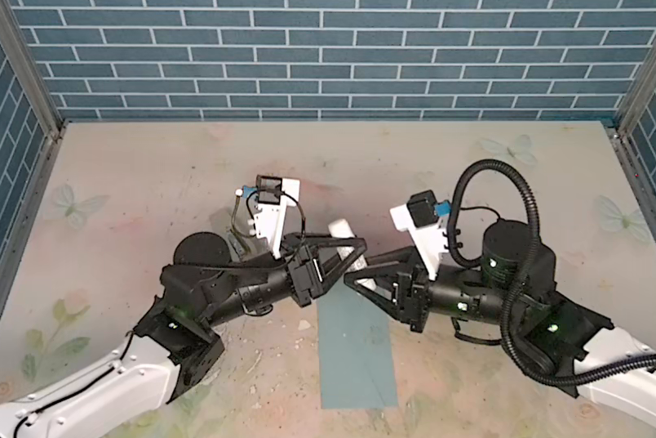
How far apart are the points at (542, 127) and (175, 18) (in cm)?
77.8
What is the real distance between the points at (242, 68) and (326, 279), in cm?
61.9
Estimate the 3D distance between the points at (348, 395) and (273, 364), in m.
0.12
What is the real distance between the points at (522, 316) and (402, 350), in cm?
36.5
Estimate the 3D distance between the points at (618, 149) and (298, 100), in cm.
66.9
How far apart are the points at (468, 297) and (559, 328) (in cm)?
9.6
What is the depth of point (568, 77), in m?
1.20
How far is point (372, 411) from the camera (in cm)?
86.8
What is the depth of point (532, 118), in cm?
129.5
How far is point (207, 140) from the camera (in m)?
1.23
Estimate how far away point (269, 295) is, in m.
0.67
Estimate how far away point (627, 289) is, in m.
1.00
